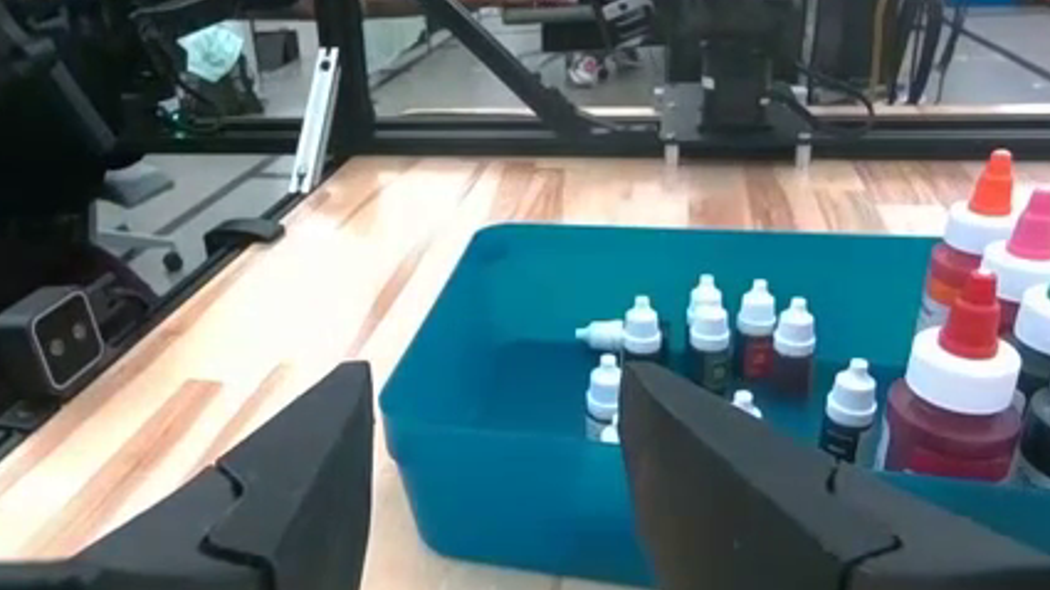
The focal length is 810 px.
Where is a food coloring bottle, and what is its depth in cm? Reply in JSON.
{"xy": [952, 420], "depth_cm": 23.5}
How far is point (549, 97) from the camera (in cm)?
75.2
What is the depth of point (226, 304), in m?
0.533
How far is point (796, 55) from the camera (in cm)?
64.8
